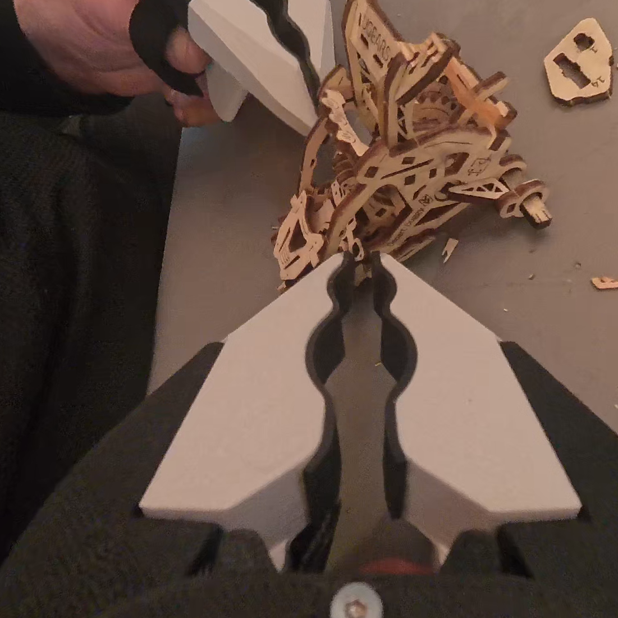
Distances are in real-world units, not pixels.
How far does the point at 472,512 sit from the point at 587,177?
119 millimetres

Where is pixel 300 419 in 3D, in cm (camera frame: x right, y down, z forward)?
(0.0, 1.9, 7.8)

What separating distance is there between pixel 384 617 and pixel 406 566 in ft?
0.339

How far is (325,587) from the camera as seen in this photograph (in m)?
0.052

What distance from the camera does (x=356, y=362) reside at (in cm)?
17.6

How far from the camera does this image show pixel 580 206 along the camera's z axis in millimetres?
132

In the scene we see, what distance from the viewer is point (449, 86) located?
13.1 centimetres

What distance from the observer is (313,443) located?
7.4 centimetres

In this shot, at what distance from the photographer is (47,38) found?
24.4 centimetres

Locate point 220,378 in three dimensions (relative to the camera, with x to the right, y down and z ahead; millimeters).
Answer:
(-15, 13, 88)

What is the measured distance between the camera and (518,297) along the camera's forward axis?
13.8 centimetres

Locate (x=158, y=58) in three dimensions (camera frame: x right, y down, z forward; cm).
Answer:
(-6.3, -10.9, 20.5)

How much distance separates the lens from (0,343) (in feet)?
0.688

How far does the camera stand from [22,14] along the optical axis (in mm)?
240
